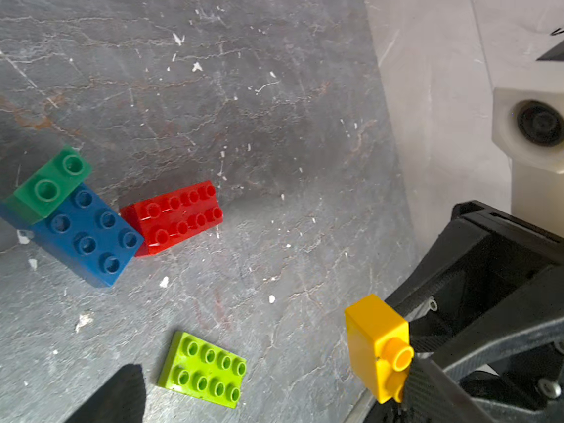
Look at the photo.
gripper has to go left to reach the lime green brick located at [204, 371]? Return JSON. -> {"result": true}
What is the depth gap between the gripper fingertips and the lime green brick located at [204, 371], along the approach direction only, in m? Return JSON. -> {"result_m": 0.088}
